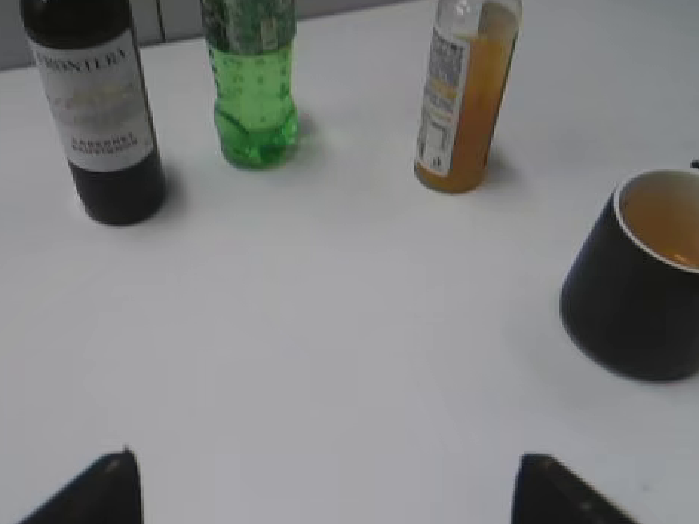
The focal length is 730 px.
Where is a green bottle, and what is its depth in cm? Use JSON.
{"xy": [248, 17], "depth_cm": 49.9}
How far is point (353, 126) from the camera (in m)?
0.622
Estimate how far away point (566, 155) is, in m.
0.590
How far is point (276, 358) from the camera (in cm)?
46.7
